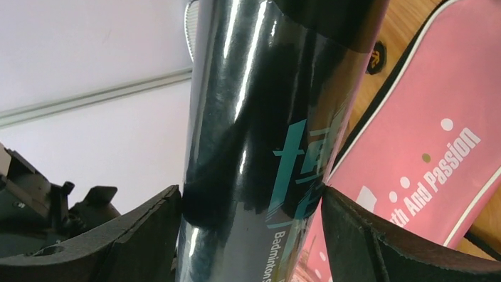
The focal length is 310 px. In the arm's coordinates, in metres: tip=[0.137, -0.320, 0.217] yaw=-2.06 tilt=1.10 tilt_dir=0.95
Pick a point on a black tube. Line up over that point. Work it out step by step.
Black tube: at (287, 33)
Spot straight below the gripper: (488, 100)
Error right in the picture ≈ 0.011 m (measured in the arm's xy plane; from this camera angle, the point appears left of the landing spot)
Error up in the picture ≈ 0.081 m
Picture right, in the arm's axes = (cos(yaw), sin(yaw)) = (cos(-2.06), sin(-2.06)) = (-0.470, -0.883)
Picture up, in the arm's axes = (-sin(yaw), cos(yaw)) = (0.883, -0.470)
Move = error right × picture right + error up × picture up = 0.011 × (-0.470, -0.883) + 0.081 × (0.883, -0.470) = (0.066, -0.048) m
New position = tip + move = (0.137, -0.320) + (0.066, -0.048) = (0.203, -0.368) m
Distance to move = √(0.066² + (-0.048)²) = 0.082 m
Lined up before the move (within 0.02 m)? 0.082 ≥ 0.02, so no
